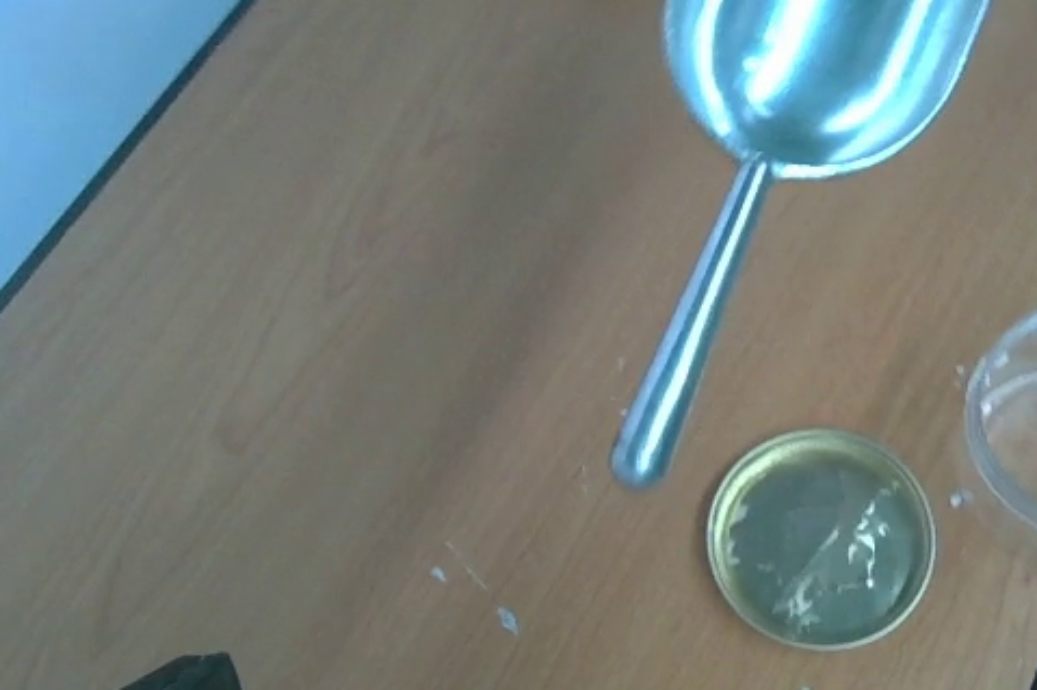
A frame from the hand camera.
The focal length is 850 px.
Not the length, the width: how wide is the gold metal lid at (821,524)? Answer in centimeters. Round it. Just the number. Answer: 9
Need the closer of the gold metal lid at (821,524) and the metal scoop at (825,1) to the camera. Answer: metal scoop
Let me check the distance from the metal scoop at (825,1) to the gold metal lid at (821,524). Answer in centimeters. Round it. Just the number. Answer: 21
